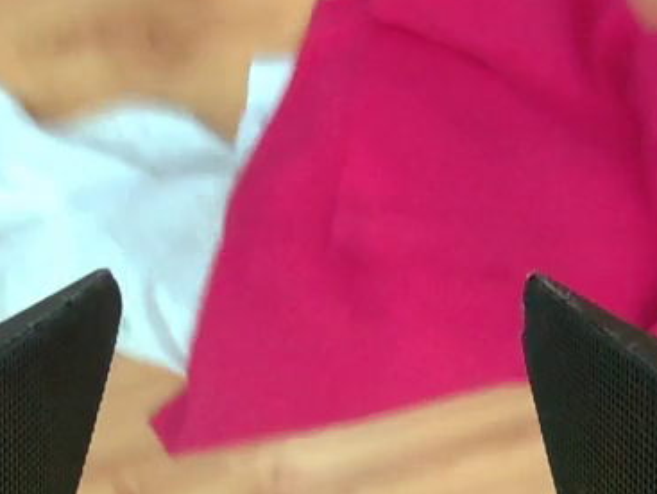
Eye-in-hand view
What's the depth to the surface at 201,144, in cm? 40.4 cm
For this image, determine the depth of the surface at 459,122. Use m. 0.343 m
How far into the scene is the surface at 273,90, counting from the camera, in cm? 37.6 cm
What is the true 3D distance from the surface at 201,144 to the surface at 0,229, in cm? 13.3 cm
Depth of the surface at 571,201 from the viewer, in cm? 34.1 cm
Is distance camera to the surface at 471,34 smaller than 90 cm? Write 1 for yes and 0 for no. 1
